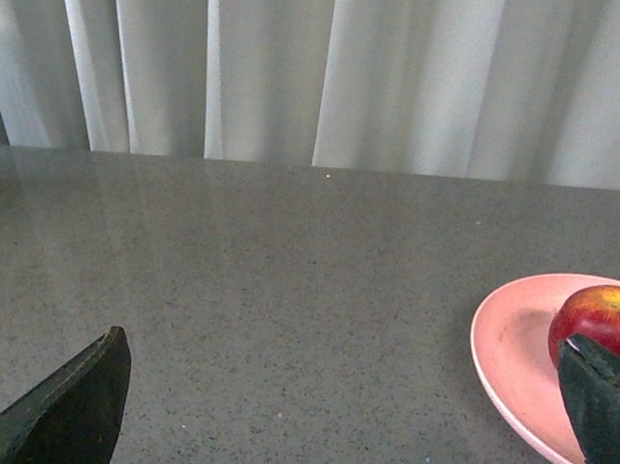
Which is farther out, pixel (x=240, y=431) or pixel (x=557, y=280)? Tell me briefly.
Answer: Comparing pixel (x=557, y=280) and pixel (x=240, y=431), the more distant object is pixel (x=557, y=280).
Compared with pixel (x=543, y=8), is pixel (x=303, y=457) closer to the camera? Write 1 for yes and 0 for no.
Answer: 1
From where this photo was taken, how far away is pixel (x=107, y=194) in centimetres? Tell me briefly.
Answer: Relative to the camera, pixel (x=107, y=194) sits at a depth of 66.9cm.
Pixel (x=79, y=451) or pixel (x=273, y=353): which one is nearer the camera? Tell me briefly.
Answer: The nearer to the camera, of pixel (x=79, y=451) and pixel (x=273, y=353), is pixel (x=79, y=451).
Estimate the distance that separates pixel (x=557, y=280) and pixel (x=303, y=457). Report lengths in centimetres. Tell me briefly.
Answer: In the real scene, pixel (x=557, y=280) and pixel (x=303, y=457) are separated by 28.6cm, point to point.
